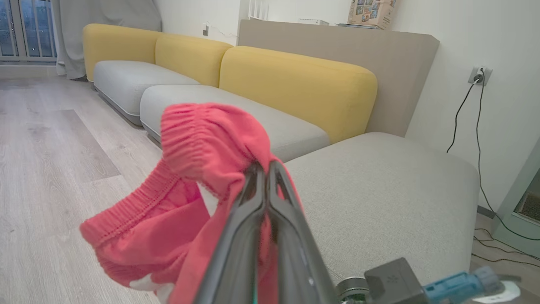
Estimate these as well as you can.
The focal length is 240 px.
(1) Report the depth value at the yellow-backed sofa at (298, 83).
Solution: ~1.382 metres
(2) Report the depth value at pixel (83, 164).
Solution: ~1.228 metres
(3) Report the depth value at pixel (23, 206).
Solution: ~0.907 metres
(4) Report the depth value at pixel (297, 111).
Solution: ~1.424 metres
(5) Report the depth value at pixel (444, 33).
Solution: ~1.284 metres
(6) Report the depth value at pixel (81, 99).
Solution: ~2.110 metres
